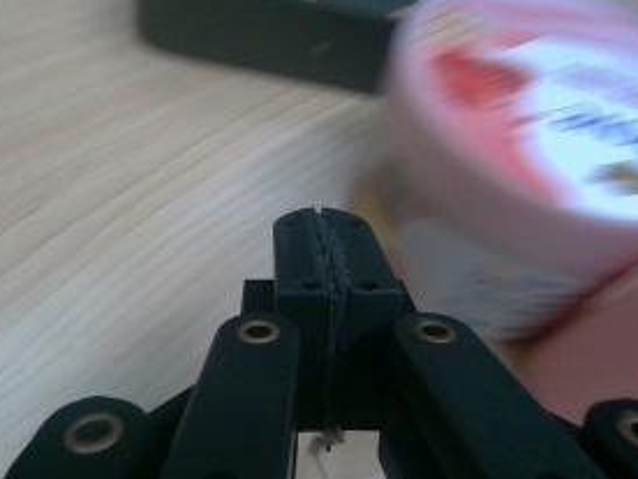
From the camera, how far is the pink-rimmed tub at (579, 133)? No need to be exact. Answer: Roughly 133 mm.
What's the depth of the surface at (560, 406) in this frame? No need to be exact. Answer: Roughly 148 mm.
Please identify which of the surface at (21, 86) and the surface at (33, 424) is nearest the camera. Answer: The surface at (33, 424).
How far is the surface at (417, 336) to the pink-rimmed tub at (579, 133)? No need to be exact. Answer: Roughly 87 mm.
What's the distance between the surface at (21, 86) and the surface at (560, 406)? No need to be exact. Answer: Roughly 227 mm.
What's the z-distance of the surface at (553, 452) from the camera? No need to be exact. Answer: Roughly 55 mm.
